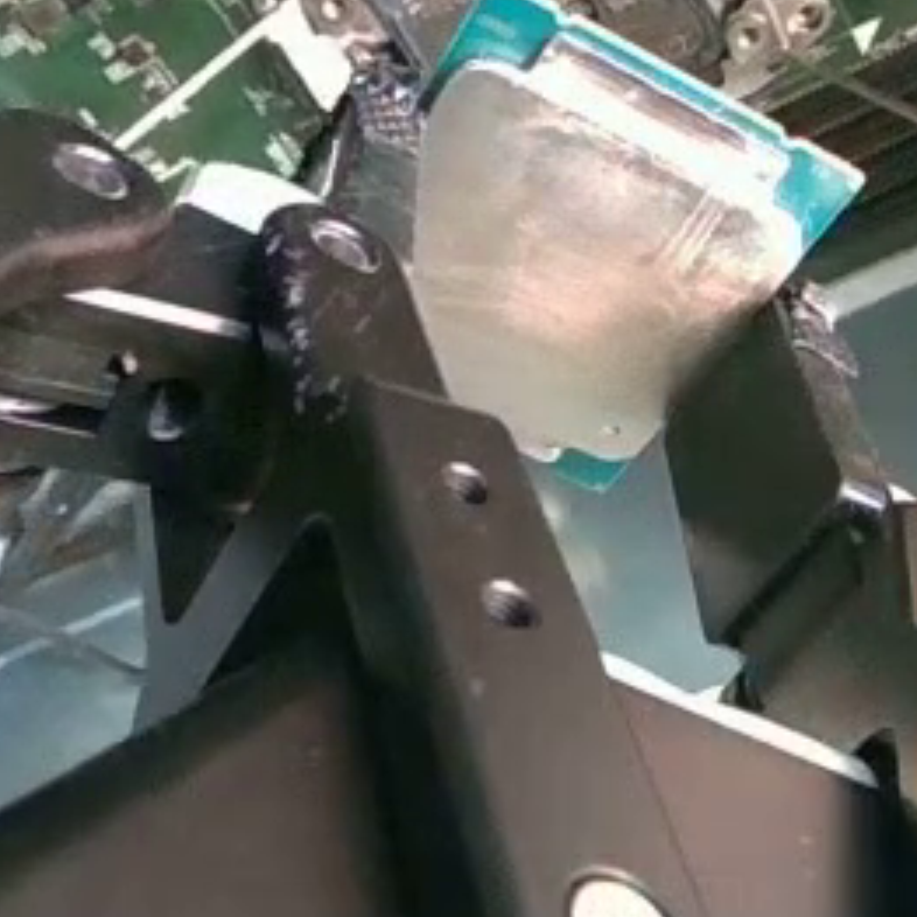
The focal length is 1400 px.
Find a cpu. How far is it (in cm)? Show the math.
Pixel: (589, 253)
Endpoints: (418, 153), (731, 332)
Span in pixels = sqrt((731 - 418)**2 + (332 - 153)**2) = 361 px
Physical span ~ 4.0 cm
Distance from the camera = focal length * physical span / span in pixels = 1400 * 4.0 / 361 = 15.5 cm
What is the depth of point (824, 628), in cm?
11.7
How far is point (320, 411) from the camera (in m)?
0.093
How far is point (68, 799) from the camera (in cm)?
6.3
